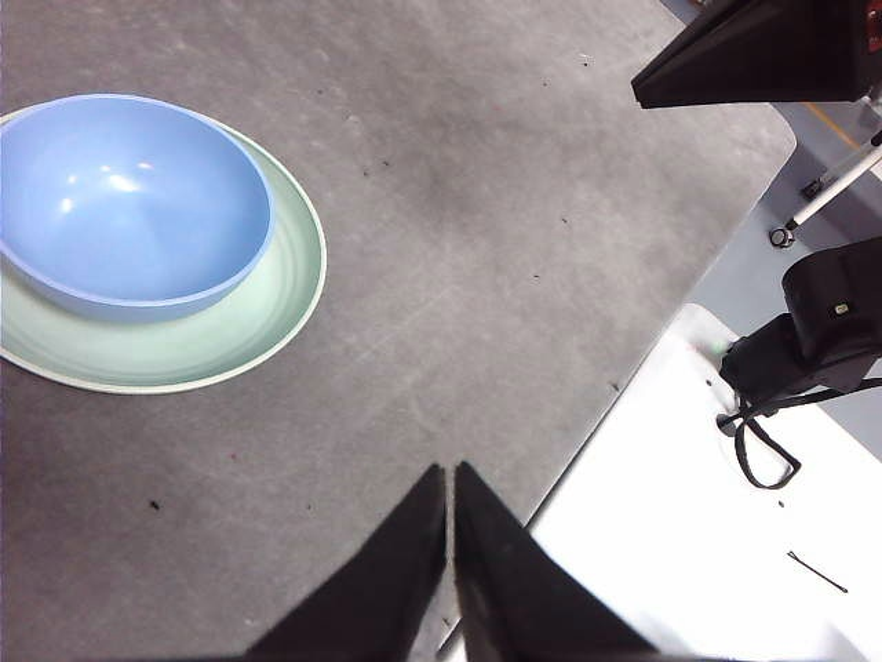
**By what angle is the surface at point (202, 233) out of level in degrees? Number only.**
17

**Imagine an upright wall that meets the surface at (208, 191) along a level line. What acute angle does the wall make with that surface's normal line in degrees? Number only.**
46

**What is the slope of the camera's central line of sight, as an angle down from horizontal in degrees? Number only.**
50

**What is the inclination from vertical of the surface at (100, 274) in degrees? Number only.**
77

